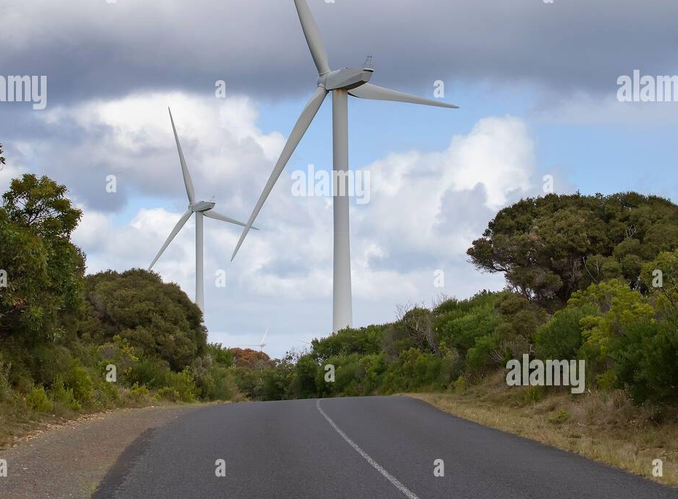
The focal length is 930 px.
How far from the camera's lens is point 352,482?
482 inches

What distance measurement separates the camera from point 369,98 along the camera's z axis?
168 feet

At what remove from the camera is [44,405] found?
910 inches

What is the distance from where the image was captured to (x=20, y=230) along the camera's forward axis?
23643mm

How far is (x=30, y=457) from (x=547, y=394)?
601 inches

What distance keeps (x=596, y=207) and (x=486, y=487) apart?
39.6 metres

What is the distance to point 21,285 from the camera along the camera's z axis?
23.2m

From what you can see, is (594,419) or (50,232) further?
(50,232)

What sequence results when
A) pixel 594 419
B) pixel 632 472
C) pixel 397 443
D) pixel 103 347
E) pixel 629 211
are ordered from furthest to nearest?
pixel 629 211 > pixel 103 347 > pixel 594 419 > pixel 397 443 > pixel 632 472

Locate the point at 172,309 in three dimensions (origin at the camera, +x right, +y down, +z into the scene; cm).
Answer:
(-865, 311, 4834)

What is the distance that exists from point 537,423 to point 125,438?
31.3 ft

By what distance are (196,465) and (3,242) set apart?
11462 mm

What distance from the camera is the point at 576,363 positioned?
25.2m

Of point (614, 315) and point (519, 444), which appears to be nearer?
point (519, 444)

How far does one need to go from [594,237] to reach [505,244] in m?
4.43

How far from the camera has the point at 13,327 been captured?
77.6ft

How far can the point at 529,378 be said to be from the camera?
93.2ft

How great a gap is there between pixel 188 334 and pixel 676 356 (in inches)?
1355

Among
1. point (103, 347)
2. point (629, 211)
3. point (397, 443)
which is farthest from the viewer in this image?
point (629, 211)

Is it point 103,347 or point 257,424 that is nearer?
point 257,424

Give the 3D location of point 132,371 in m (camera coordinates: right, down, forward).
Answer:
(-8.76, 5.17, 39.34)

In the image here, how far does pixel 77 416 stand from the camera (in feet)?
81.6

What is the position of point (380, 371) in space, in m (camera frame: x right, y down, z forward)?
(2.28, 6.66, 51.12)
